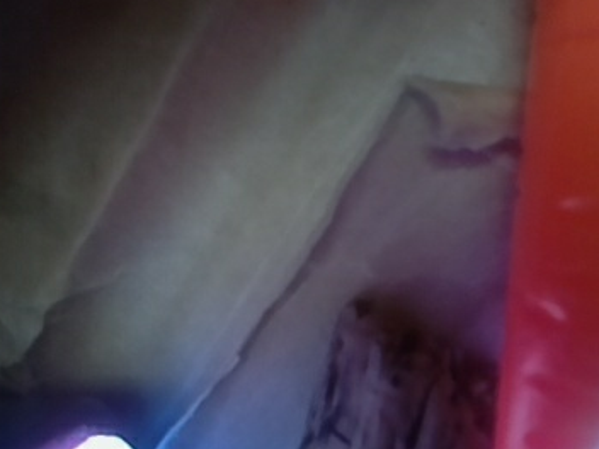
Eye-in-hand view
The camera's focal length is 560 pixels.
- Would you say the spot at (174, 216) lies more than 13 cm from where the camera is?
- nope
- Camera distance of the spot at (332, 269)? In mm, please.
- I'd estimate 67 mm.
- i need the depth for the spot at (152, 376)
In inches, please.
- 2.8 in or so.
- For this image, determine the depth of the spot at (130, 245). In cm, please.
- Depth: 6.6 cm.
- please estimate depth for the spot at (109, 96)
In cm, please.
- Maybe 6.3 cm.
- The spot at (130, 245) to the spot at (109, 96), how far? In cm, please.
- About 1.7 cm, straight-line.
